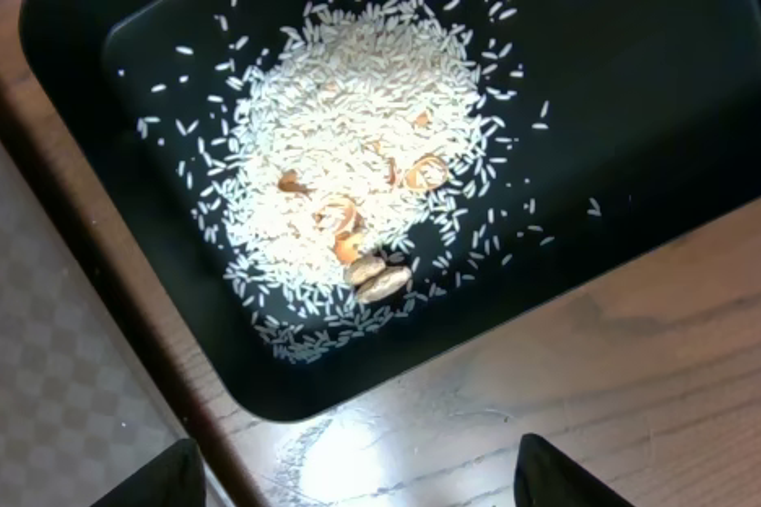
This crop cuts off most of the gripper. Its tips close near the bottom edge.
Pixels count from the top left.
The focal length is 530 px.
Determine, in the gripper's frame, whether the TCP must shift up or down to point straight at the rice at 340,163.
up

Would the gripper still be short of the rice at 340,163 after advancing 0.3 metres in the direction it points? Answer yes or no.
no

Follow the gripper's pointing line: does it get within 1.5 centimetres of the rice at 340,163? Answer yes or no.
no

